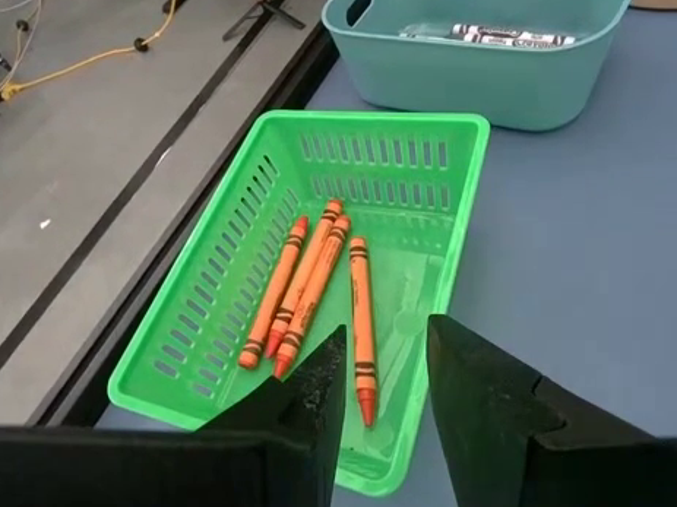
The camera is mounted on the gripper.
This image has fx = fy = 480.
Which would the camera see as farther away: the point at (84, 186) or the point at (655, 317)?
point at (84, 186)
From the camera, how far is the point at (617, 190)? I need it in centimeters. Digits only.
22.7
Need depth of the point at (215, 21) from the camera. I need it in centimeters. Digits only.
214.7
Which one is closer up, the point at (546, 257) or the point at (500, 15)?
point at (546, 257)
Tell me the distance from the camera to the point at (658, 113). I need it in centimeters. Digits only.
24.5
